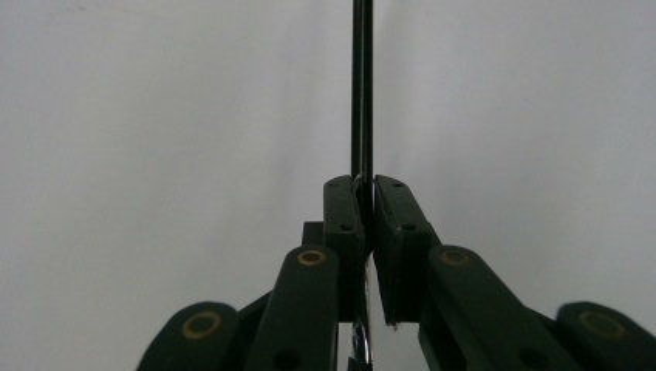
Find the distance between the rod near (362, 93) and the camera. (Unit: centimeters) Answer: 9.4 cm
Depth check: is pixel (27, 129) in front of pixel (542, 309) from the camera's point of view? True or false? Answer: false
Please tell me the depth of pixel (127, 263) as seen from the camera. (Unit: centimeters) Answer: 16.8 cm
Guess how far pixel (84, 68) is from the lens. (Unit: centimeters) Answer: 18.5 cm
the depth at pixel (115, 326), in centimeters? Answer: 16.4 cm
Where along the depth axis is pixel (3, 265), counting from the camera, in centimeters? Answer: 17.6 cm
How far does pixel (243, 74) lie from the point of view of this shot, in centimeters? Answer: 17.3 cm
